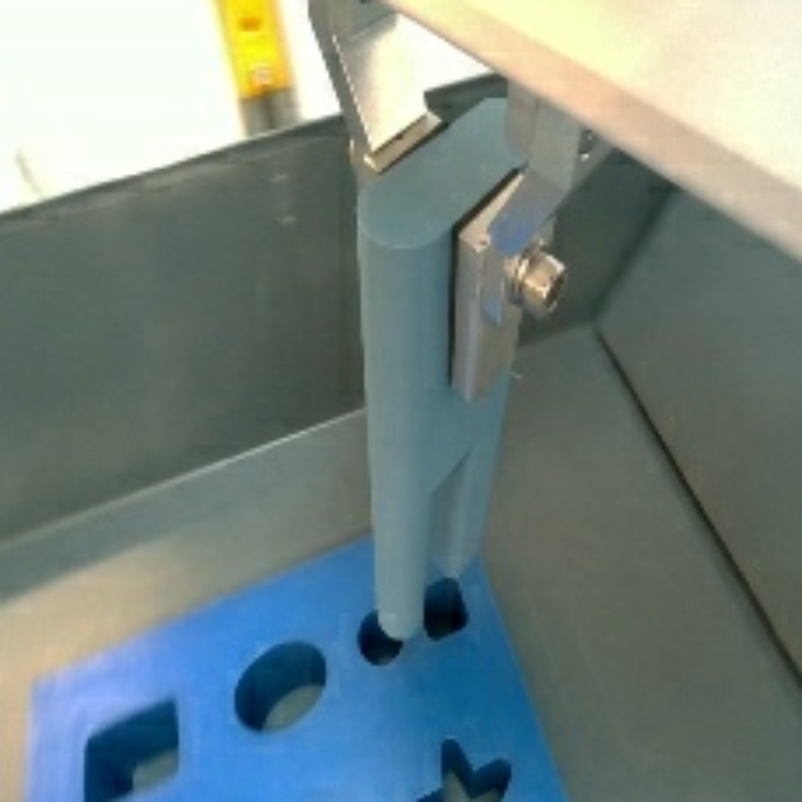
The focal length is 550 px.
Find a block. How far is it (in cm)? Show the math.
Position in the image: (215, 747)
Edges: (33, 716), (534, 716)
Size in pixels = 534 - 33 = 501 px
Real size ≈ 23.6 cm
Depth = focal length × real size / size in pixels = 550 × 23.6 / 501 = 25.9 cm
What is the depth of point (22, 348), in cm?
30.8
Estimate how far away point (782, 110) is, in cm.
6.1
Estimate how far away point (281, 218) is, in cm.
32.5
